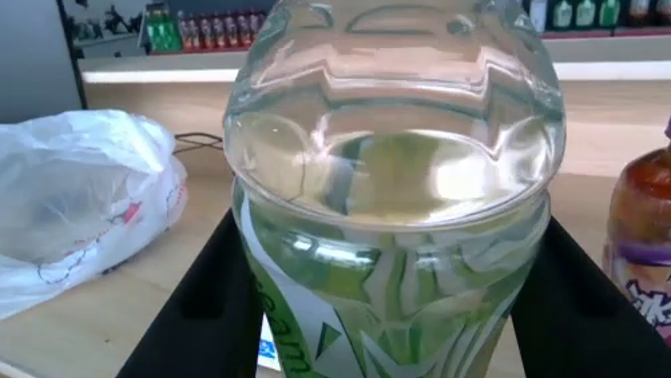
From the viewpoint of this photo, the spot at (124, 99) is 92 centimeters away.
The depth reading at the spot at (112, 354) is 40 centimeters.
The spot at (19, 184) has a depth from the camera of 64 centimeters.
